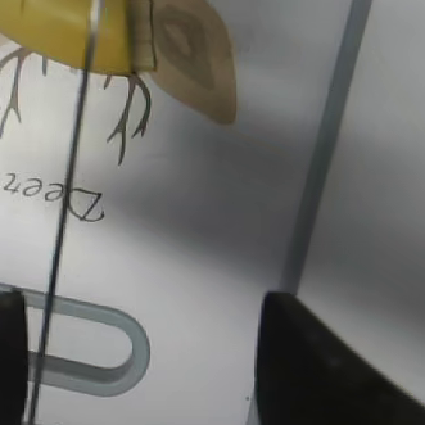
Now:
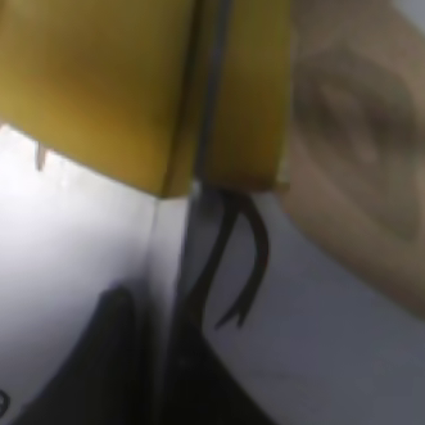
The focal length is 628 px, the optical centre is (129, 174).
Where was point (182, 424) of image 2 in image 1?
on the gripper
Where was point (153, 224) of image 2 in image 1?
[99, 95]
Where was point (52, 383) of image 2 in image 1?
on the gripper
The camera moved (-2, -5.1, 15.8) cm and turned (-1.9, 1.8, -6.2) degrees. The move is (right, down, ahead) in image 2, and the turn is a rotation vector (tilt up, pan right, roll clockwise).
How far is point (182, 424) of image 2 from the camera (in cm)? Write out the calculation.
Match in image 1: it moves with the camera, so can't triangulate
Depth by eye ≈ 7.6 cm
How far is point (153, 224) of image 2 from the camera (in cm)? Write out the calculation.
Match in image 1: (99, 95)
Lens distortion: small
With the camera's turn undone = (99, 95) rotated by (1.9, -1.8, 6.2) degrees = (89, 70)
Shift in y = 70 - 224 = -154 px
Pixels from centre = 70 - 174 = -104 px
Depth = (focal length * move down - pixels from centre * move ahead) / shift = (628 * (-5.1) - (-104) * 15.8) / (-154) = (-3202.8 - (-1643.2)) / (-154) = -1559.6 / (-154) = 10.1 cm
